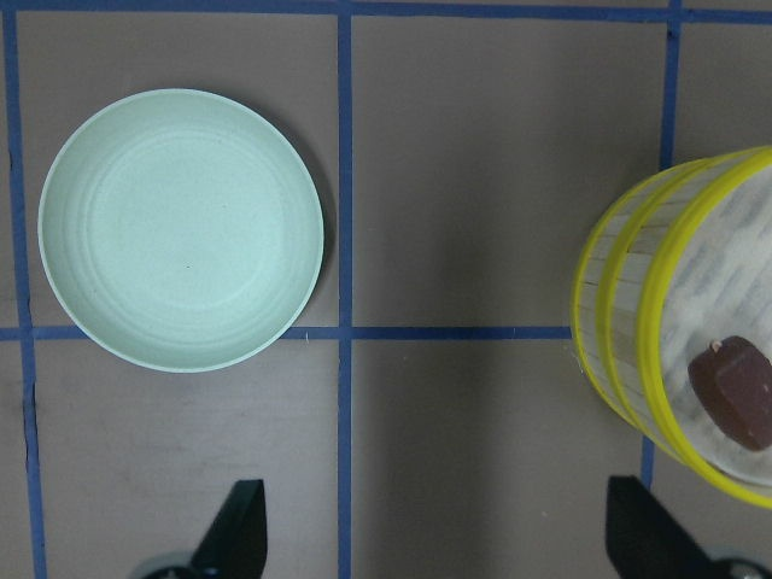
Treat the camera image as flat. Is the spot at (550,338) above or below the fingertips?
In the camera image, the spot at (550,338) is above the fingertips.
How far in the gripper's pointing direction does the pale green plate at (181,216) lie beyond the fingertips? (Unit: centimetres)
Something like 26.7 centimetres.
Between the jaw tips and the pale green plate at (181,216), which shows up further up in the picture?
The pale green plate at (181,216) is further up in the picture.
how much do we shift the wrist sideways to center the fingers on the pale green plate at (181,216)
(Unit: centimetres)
Something like 16.8 centimetres left.
